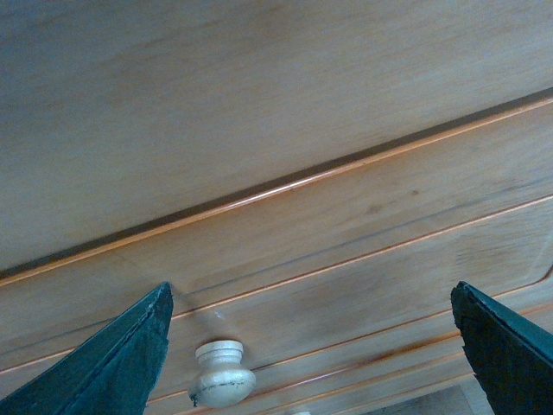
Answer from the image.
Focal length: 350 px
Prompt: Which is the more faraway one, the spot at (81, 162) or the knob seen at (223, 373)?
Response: The knob seen at (223, 373)

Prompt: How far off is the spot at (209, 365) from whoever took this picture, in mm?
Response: 131 millimetres

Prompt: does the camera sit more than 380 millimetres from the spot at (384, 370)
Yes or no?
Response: No

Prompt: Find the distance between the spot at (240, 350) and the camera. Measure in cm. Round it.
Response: 14 centimetres

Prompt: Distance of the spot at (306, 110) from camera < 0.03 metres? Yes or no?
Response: No

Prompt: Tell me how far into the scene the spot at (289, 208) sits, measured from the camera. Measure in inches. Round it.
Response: 3 inches

